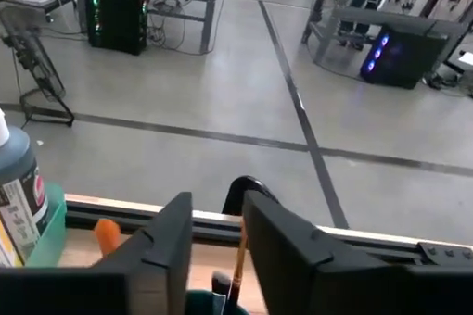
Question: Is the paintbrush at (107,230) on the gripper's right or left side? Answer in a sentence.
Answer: In this image, the paintbrush at (107,230) sits on the gripper's left.

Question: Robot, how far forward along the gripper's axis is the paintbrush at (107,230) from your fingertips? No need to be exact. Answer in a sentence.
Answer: For the fingertips to be even with the paintbrush at (107,230), the arm must advance 2 centimeters.

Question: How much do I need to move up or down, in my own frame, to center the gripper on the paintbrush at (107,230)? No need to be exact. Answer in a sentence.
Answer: Aligning the fingers with the paintbrush at (107,230), as seen in the wrist camera, takes a vertical move of 3 centimeters down.

